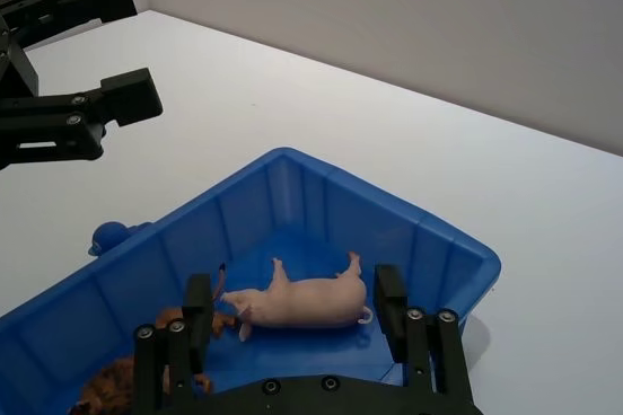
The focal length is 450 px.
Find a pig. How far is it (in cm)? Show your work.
Pixel: (323, 302)
Edge pixels: (229, 304), (364, 284)
Apparent span = √((364 − 229)² + (304 − 284)²) = 136 px
Actual span ≈ 8.9 cm
Depth = focal length × actual span / apparent span = 450 × 8.9 / 136 = 29.4 cm
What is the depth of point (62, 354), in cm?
26.2
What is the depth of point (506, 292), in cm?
31.0
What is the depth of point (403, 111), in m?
0.498
